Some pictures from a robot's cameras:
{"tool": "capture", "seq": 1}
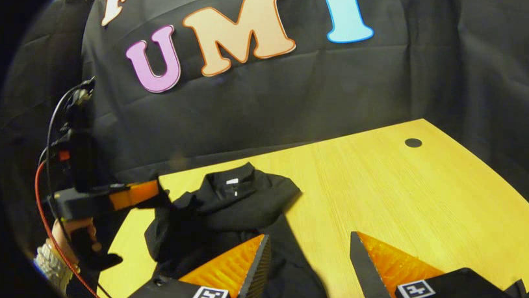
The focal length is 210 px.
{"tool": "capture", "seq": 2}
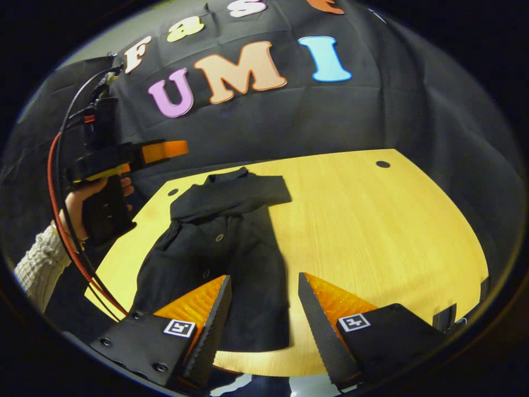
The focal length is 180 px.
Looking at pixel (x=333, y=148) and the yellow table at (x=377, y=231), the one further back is pixel (x=333, y=148).
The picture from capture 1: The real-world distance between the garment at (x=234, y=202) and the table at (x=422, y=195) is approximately 15.9 inches.
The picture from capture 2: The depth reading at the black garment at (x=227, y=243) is 14.0 inches.
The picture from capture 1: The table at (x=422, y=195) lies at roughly 13.9 inches from the camera.
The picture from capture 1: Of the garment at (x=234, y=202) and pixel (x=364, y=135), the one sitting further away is pixel (x=364, y=135).
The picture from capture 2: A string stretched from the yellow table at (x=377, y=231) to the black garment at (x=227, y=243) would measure 12.4 inches.
